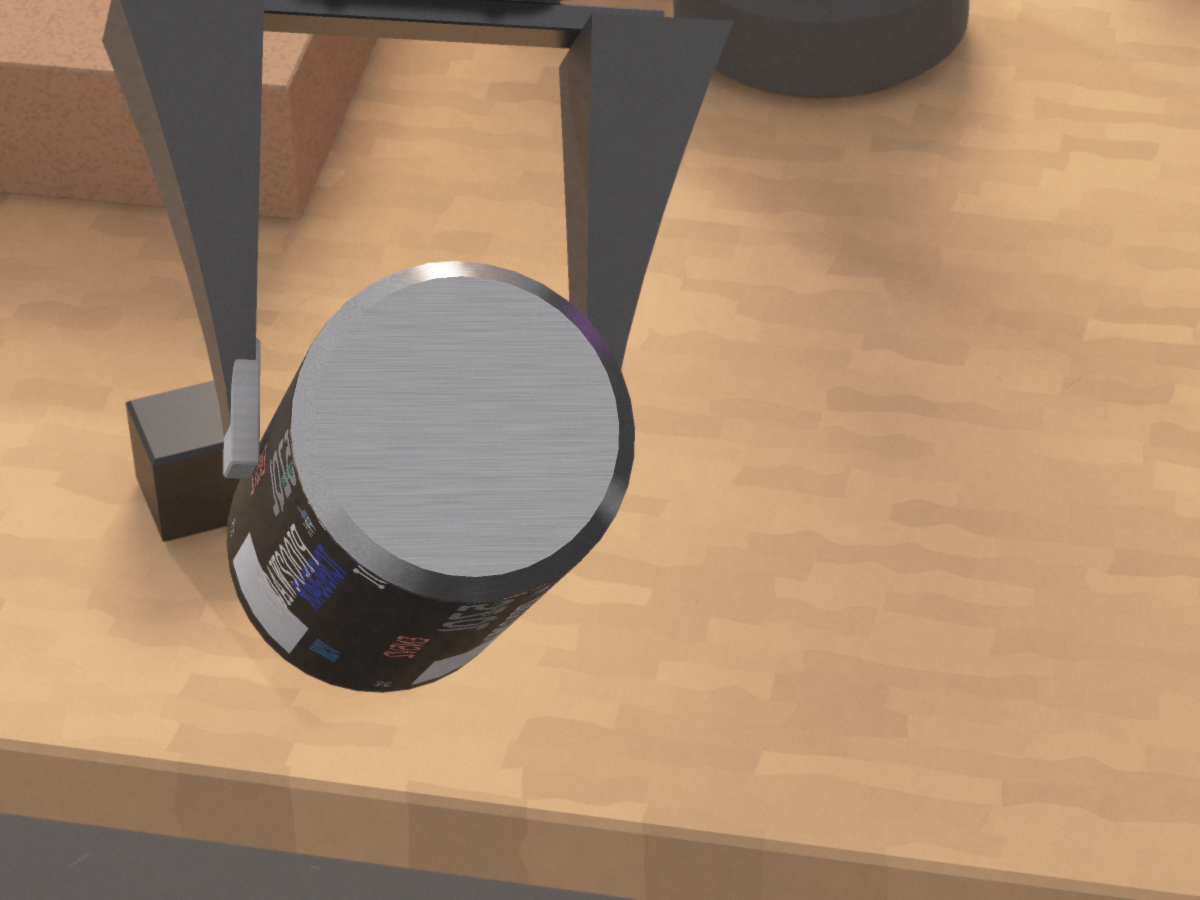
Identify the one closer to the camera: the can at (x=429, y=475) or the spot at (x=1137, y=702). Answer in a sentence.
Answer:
The can at (x=429, y=475) is nearer the lens.
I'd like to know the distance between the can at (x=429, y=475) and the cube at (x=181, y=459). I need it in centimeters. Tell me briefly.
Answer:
Somewhere around 29.8 centimetres.
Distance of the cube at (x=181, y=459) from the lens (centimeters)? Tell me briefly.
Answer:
Somewhere near 94.2 centimetres.
